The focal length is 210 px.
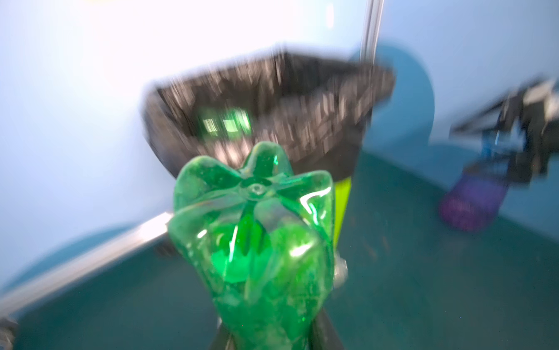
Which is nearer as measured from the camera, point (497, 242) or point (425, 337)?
point (425, 337)

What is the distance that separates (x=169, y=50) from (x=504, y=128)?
0.56 m

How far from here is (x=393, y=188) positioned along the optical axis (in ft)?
2.15

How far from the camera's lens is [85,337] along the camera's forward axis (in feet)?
1.29

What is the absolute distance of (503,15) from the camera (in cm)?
49.4

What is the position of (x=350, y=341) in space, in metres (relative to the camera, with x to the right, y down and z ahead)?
(0.132, 0.287, 0.375)

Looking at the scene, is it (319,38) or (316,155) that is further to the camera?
(319,38)

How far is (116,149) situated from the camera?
434 millimetres

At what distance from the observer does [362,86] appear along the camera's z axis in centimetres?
25.2

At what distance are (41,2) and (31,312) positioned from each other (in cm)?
59.2

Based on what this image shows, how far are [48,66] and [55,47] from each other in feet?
0.10

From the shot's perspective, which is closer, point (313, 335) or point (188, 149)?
point (313, 335)

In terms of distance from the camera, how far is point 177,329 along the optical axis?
15.70 inches

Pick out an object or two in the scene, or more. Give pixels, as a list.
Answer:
- green plastic bottle (252,229)

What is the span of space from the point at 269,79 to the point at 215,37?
0.14 m

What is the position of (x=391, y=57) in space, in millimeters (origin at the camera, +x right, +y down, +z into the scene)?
(343, -337, 693)

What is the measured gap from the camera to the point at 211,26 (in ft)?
1.43

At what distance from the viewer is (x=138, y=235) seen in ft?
1.60
